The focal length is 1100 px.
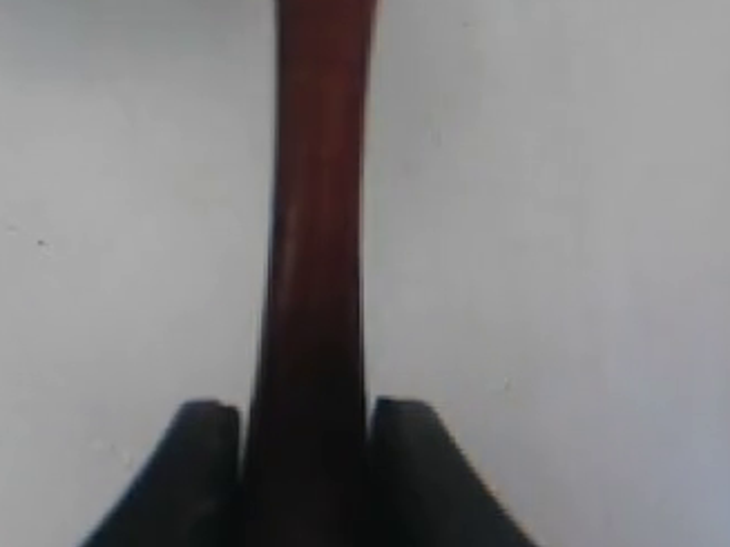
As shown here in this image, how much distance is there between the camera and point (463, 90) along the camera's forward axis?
0.808 feet

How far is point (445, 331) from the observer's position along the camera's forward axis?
293mm

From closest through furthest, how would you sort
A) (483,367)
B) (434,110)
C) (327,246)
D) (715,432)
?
1. (327,246)
2. (434,110)
3. (483,367)
4. (715,432)

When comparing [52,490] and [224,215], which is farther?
[52,490]

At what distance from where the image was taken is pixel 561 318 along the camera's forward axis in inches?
11.89

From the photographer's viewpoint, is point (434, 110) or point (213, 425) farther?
point (434, 110)

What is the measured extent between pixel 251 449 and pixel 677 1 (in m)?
0.18

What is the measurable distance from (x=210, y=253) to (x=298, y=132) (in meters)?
0.16

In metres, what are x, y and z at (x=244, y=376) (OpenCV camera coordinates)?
(-0.031, 0.026, 0.281)

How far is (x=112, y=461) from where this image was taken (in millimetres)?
286

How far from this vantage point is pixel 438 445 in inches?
4.22

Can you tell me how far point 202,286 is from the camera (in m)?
0.26

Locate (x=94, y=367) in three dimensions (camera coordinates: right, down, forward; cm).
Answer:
(-6.5, 2.3, 26.5)

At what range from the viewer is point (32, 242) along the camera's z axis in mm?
238

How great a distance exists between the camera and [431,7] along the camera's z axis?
0.23 m

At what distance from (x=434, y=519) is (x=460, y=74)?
0.17 meters

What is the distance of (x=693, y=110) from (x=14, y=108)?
0.16m

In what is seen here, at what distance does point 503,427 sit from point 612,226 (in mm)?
72

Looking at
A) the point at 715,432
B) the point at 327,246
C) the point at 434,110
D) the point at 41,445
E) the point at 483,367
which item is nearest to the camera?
the point at 327,246

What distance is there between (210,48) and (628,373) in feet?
0.55

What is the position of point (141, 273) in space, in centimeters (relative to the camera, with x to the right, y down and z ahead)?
(-5.1, 0.0, 25.2)

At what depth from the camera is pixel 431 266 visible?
27.7cm
